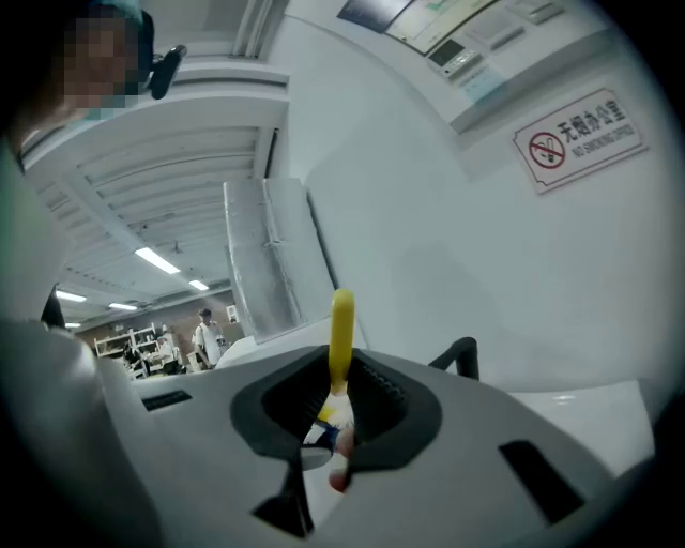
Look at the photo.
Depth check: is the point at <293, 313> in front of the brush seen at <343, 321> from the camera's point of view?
no
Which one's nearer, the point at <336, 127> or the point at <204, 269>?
the point at <336, 127>
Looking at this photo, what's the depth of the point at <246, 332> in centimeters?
81.8 centimeters
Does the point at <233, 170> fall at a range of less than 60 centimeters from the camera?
no
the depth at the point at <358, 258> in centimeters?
55.2 centimeters
